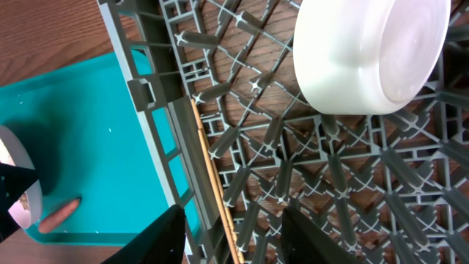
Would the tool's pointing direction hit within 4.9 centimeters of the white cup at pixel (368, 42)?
Nope.
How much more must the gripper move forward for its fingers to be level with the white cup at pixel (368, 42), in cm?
6.8
